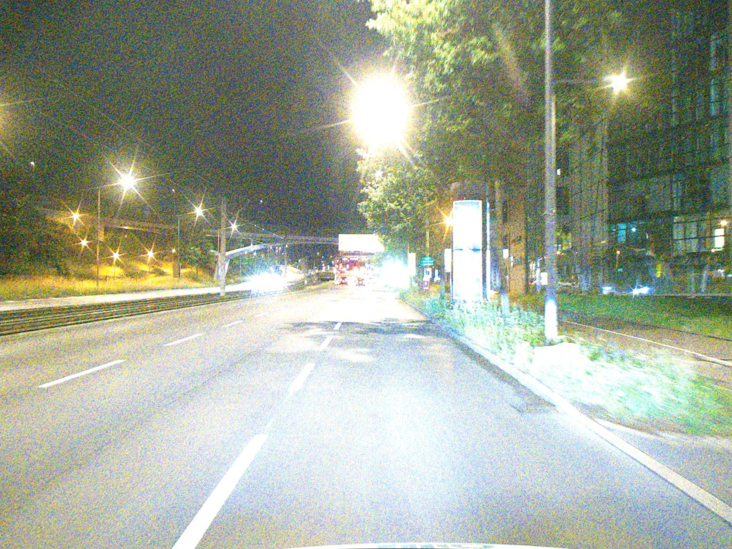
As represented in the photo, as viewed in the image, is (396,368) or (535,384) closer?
(535,384)

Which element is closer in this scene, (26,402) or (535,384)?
(26,402)

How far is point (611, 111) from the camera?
19011 millimetres

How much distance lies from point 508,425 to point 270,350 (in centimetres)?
806

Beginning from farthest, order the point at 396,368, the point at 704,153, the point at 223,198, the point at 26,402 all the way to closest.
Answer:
the point at 223,198 → the point at 704,153 → the point at 396,368 → the point at 26,402

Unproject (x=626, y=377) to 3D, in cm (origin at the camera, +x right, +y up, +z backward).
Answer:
(317, -120, -888)

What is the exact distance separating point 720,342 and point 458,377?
7.76 m

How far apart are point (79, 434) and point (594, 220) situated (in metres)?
58.0

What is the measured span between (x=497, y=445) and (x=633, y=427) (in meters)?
1.63

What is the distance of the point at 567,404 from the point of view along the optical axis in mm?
8684

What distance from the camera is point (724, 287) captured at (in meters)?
32.3

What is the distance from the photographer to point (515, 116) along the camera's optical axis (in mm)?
18680

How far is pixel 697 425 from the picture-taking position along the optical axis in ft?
23.3

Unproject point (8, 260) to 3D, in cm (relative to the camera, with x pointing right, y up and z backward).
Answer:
(-3442, 132, -7277)

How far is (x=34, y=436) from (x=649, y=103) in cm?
1555

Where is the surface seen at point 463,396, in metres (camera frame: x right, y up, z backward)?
(1.26, -1.51, -9.54)

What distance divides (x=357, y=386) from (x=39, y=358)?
5.86 meters

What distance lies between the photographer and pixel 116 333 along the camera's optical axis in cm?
1810

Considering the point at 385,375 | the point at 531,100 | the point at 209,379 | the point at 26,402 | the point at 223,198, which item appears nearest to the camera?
the point at 26,402

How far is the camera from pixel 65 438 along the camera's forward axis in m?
6.77

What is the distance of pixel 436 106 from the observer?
1896 cm

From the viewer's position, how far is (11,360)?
12.1 m
